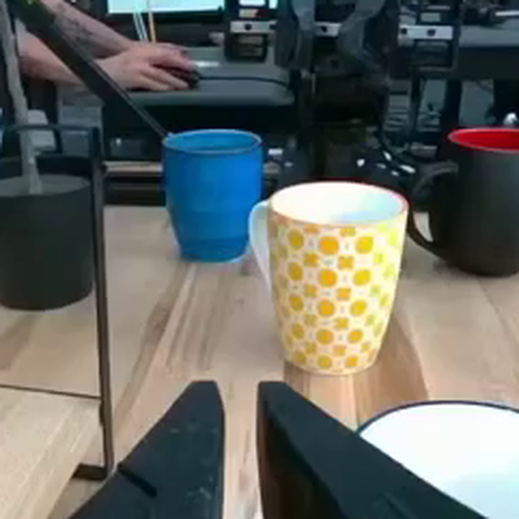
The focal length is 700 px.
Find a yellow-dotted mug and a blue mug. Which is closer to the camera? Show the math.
Yellow-dotted mug: at (326, 231), depth ≈ 39.8 cm
Blue mug: at (212, 158), depth ≈ 56.9 cm
Depths: 39.8 < 56.9
Answer: yellow-dotted mug
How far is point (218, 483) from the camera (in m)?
0.075
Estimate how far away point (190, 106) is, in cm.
101.1
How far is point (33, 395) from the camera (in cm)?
36.0
